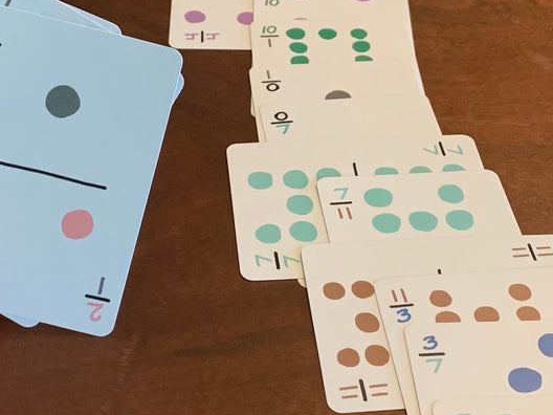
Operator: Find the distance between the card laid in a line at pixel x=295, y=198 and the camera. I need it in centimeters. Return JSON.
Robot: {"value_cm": 52.6}
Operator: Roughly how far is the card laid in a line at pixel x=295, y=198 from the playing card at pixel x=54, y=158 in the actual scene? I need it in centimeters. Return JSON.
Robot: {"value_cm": 8.4}
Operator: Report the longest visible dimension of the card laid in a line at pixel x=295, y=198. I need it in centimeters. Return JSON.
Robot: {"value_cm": 8.3}
